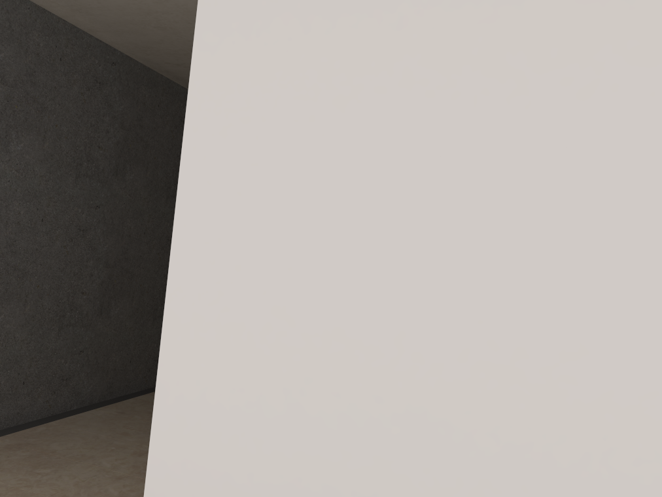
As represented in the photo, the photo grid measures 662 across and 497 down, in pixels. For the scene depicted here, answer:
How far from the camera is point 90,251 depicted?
13.1ft

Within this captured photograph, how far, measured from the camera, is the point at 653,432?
1.34 metres

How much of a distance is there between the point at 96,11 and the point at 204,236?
92.5 inches

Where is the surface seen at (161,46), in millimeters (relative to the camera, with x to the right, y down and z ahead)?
(-1135, -1352, 3883)

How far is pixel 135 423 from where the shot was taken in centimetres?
380

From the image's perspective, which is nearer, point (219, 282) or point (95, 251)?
point (219, 282)

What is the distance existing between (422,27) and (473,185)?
456 millimetres

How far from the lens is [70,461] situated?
3.05 metres

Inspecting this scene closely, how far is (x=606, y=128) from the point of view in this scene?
1409 mm

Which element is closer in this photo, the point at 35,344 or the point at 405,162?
the point at 405,162

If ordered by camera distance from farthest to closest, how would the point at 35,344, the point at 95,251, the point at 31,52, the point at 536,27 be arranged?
the point at 95,251 > the point at 35,344 > the point at 31,52 > the point at 536,27

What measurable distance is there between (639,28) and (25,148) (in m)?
3.23

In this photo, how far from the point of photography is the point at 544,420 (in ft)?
4.65

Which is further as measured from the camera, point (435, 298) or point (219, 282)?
point (219, 282)

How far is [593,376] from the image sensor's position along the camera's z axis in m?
1.39

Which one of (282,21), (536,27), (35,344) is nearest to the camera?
(536,27)

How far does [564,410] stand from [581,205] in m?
0.50

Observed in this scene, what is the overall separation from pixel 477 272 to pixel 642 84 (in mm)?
593

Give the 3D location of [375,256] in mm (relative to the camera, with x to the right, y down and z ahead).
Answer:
(122, 21, 1579)

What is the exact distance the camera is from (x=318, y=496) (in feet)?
5.23

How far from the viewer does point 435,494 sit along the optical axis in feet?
4.90

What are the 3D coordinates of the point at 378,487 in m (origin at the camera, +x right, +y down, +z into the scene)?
(0.13, 0.64, 1.54)

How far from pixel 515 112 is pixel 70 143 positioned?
10.2ft
